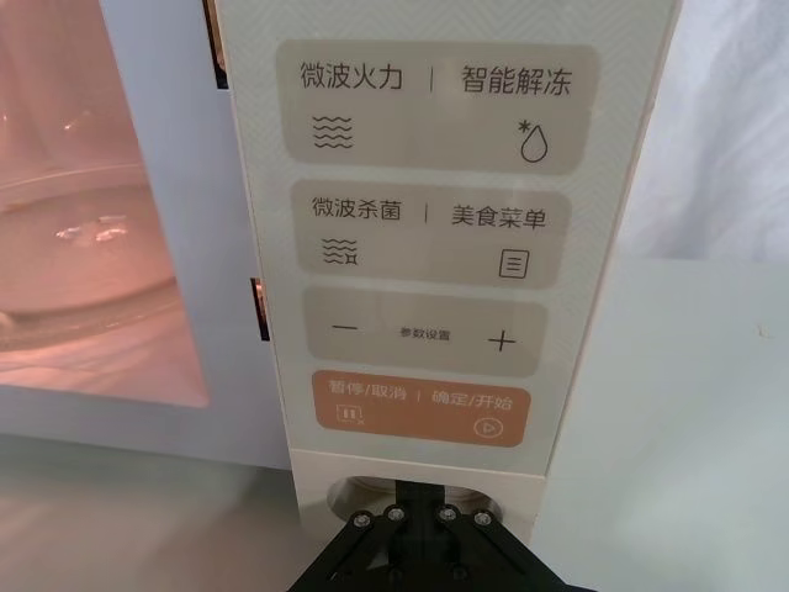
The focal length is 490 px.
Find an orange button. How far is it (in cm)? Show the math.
Pixel: (387, 406)
Opposite edges: (315, 399), (527, 419)
Size in the image = √((527 - 315)² + (419 - 399)²) = 213 px
True size ≈ 5.9 cm
Distance = focal length · true size / size in the image = 490 · 5.9 / 213 = 13.6 cm
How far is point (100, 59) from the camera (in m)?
0.382
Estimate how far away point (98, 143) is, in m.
0.411
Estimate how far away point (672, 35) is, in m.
0.081
